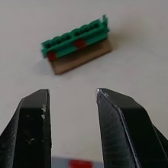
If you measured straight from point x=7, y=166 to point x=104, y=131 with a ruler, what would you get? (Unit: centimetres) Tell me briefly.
3.8 centimeters or so.
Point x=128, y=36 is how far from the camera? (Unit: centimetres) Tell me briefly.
I'd estimate 22.3 centimeters.
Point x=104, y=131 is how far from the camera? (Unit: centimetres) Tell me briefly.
9.5 centimeters from the camera.
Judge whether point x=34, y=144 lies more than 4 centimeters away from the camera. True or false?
True
